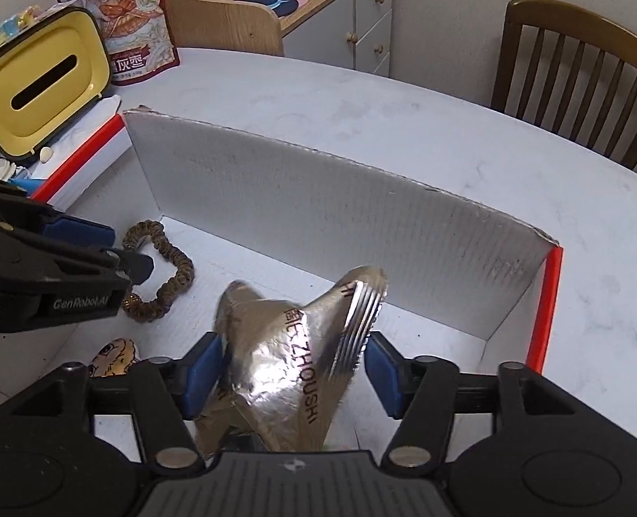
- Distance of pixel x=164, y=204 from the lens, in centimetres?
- approximately 29.9 cm
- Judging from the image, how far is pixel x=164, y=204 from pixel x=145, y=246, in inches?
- approximately 1.5 in
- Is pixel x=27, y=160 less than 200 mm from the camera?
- no
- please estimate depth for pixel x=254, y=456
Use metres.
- approximately 0.057 m
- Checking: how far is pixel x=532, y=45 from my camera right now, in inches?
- approximately 28.7 in
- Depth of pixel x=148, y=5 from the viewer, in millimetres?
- approximately 388 mm
